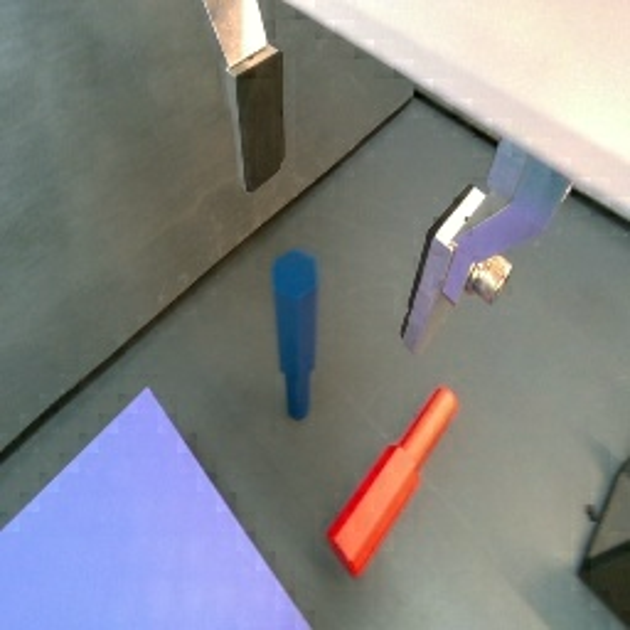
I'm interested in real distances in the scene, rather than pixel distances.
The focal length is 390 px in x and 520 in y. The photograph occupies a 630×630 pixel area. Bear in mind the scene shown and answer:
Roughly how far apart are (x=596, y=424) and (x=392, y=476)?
0.481 ft

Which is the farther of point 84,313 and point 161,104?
point 161,104

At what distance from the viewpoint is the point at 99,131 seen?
0.255 metres

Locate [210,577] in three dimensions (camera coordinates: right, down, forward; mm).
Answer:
(-41, 81, 160)

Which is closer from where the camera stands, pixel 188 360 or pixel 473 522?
pixel 473 522

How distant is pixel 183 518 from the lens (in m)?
0.171

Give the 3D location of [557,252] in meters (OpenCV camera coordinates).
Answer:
(0.208, -0.041, 0.318)

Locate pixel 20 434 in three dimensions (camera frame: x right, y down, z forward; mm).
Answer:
(-185, 56, 246)

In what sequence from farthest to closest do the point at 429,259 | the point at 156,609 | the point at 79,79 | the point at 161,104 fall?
the point at 161,104 > the point at 79,79 > the point at 156,609 > the point at 429,259

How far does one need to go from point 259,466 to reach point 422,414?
0.337 feet

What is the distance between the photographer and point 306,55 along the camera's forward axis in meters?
0.339

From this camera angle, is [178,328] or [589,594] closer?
[589,594]

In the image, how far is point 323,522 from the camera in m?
0.222

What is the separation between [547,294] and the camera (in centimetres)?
29.8

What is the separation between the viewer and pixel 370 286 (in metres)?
0.302

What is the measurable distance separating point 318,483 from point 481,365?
5.14 inches

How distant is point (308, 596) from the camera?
0.672ft

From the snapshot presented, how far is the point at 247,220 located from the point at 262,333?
0.255 feet

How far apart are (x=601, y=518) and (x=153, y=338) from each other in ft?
0.970

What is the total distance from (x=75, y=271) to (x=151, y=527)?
149mm

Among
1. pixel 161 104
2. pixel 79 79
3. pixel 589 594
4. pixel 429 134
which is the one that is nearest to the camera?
pixel 589 594

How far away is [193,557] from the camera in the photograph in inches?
6.43

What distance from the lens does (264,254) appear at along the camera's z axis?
0.318 metres
